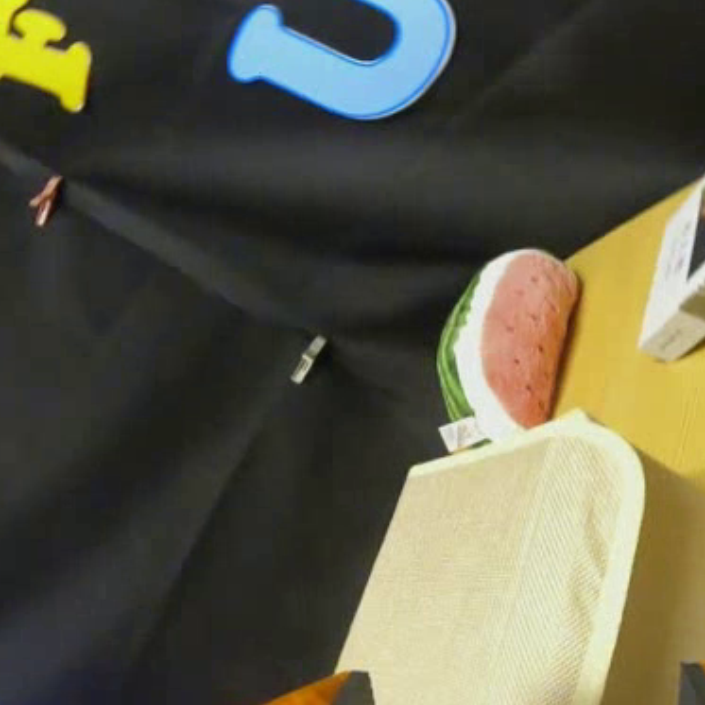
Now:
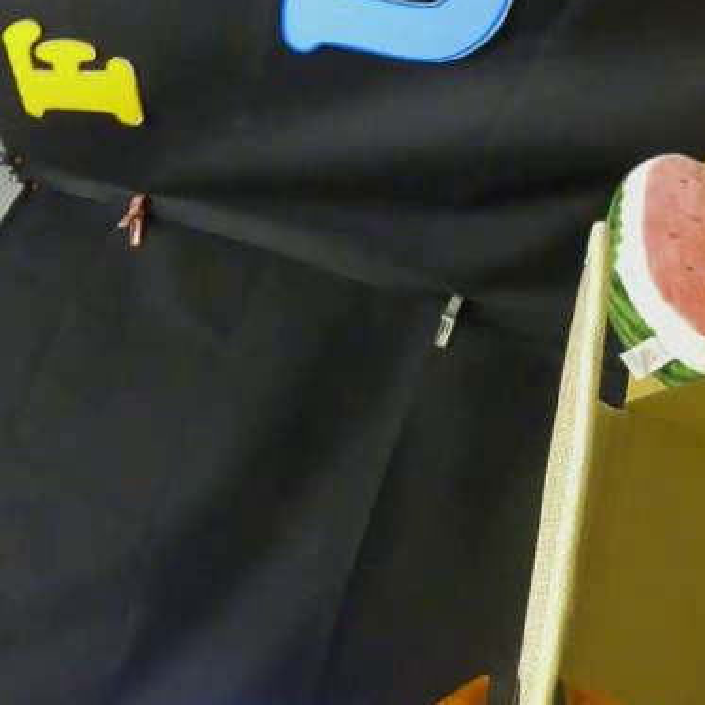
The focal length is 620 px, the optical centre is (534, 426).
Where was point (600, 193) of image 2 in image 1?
[467, 272]
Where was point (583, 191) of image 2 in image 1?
[456, 264]
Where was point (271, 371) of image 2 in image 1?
[134, 375]
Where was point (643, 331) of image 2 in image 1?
[465, 410]
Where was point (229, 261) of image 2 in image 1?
[121, 261]
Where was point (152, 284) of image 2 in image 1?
[46, 266]
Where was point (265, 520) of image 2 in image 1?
[101, 516]
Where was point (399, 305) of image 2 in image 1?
[267, 336]
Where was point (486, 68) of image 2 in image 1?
[397, 133]
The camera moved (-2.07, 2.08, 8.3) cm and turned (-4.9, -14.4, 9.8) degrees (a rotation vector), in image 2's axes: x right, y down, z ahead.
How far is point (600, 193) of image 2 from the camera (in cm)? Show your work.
Same point in image 1: (467, 272)
Lens distortion: too large to triangulate
Depth by eye ≈ 85.7 cm
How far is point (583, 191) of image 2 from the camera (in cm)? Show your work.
Same point in image 1: (456, 264)
Lens distortion: too large to triangulate
Depth by eye ≈ 85.9 cm
